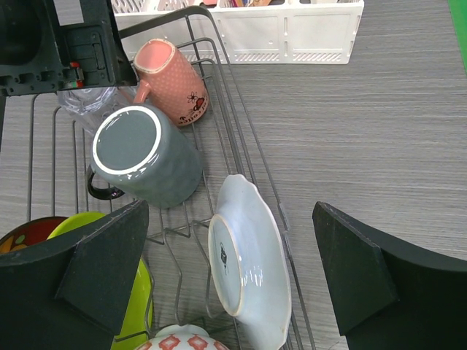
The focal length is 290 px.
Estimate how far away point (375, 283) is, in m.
0.083
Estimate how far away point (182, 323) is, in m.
0.301
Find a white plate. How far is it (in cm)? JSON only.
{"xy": [250, 275], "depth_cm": 19.7}
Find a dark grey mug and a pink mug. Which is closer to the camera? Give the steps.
Dark grey mug: at (143, 156), depth ≈ 25.2 cm
Pink mug: at (172, 84), depth ≈ 29.8 cm
Depths: 25.2 < 29.8
Answer: dark grey mug
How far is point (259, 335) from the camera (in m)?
0.201
